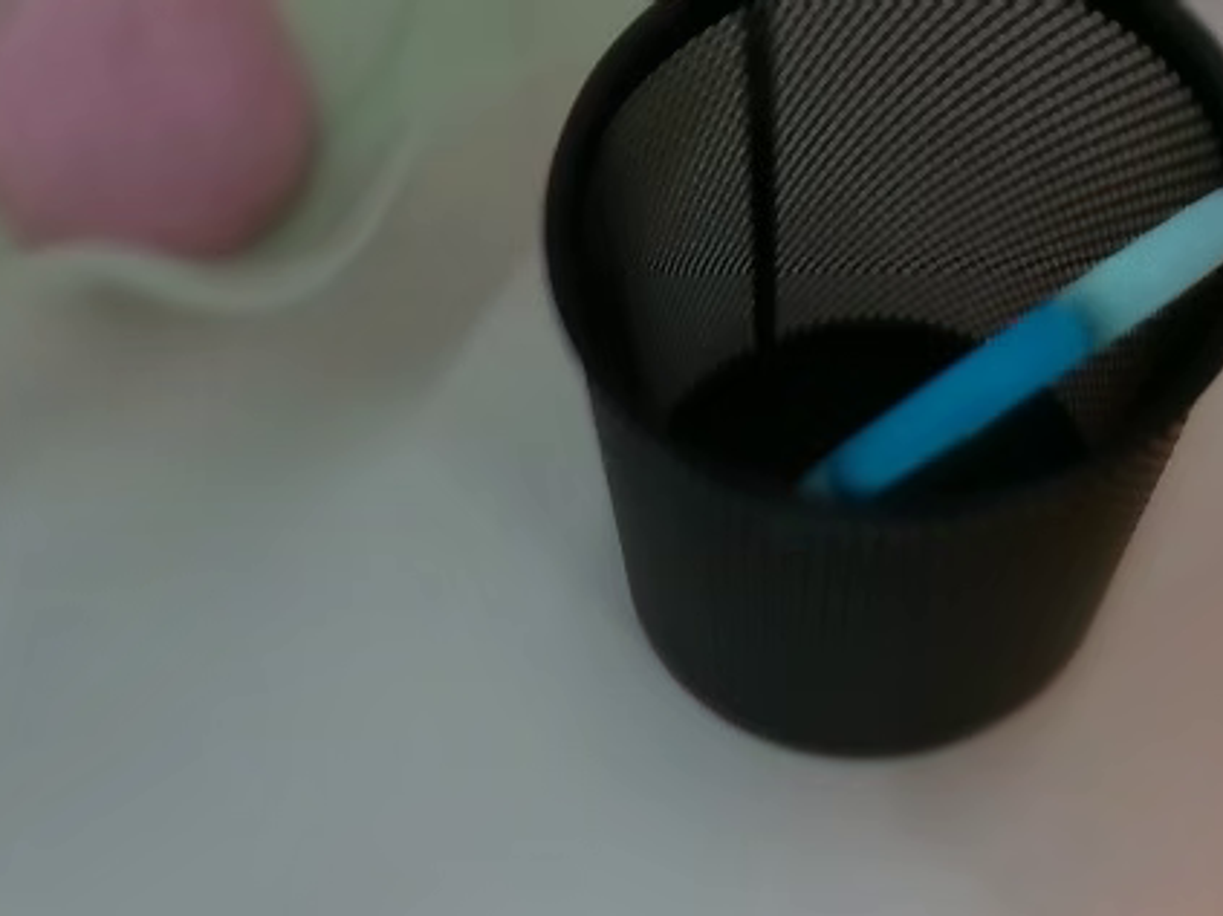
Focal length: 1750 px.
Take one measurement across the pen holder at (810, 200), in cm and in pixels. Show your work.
Real size ≈ 7.0 cm
Opposite edges: (588, 377), (1215, 377)
Apparent size = 1215 − 588 = 627 px
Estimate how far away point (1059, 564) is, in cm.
22.8
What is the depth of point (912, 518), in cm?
19.7
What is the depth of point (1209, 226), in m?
0.196
